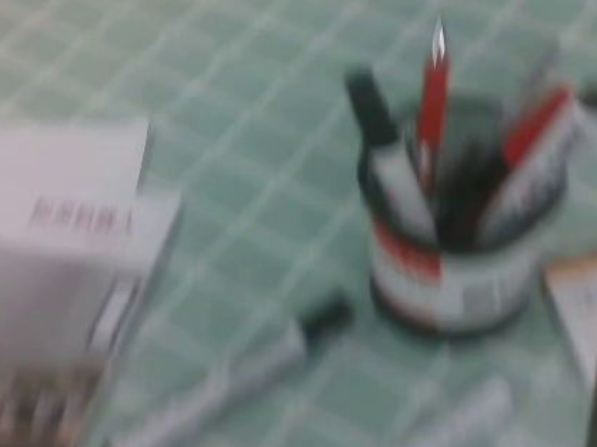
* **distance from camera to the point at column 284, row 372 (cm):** 41.5
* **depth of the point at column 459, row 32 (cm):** 56.0
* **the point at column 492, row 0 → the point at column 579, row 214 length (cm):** 18.4
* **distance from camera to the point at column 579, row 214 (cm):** 46.4
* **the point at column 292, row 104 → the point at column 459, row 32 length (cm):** 12.2
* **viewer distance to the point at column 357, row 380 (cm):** 41.0
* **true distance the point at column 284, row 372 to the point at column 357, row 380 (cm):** 3.5
